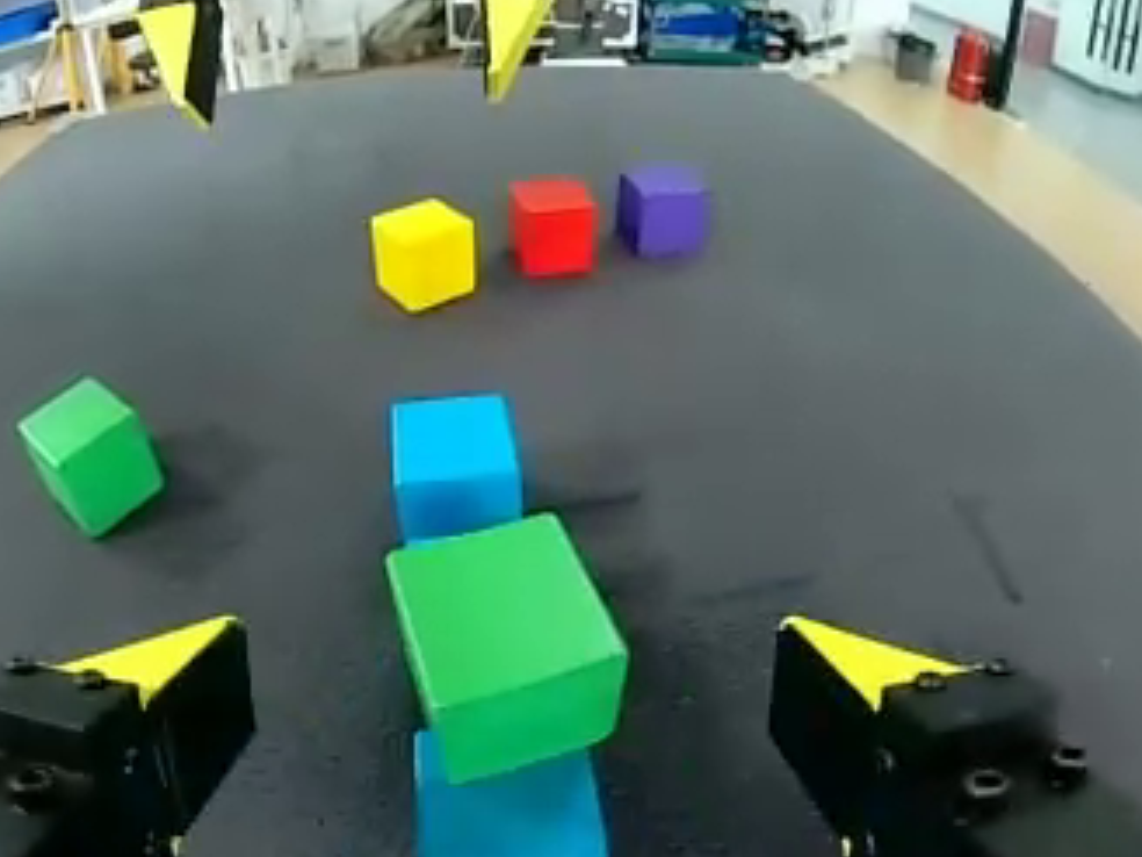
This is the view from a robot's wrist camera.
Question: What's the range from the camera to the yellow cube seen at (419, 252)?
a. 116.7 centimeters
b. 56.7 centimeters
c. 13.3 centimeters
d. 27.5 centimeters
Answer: d

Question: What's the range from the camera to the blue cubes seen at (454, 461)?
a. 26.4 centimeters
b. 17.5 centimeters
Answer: b

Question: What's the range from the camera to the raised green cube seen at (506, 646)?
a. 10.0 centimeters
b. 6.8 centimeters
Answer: a

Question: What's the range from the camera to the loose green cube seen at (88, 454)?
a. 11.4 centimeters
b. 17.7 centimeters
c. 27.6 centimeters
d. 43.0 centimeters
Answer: b

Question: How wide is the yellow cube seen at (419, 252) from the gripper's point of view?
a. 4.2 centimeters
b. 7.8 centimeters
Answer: a

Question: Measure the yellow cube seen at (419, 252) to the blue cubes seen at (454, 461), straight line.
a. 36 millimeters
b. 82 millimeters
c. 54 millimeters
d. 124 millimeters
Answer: d

